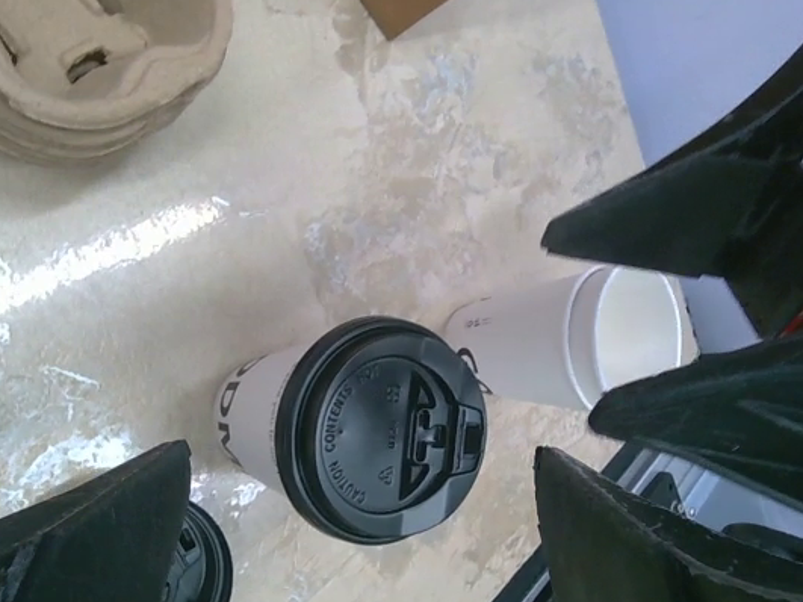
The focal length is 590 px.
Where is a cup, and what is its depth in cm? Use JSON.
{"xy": [555, 344], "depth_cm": 32.2}
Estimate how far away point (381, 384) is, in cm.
22.1
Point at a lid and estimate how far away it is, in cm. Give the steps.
Location: (380, 431)
Edge pixels: (356, 542), (406, 320)
Size in the image = sqrt((406 - 356)**2 + (542 - 320)**2) = 228 px
Physical size ~ 8.5 cm
Depth = focal length * physical size / size in the image = 590 * 8.5 / 228 = 22.0 cm
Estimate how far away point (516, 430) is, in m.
0.446
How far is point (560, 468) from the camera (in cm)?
12.6
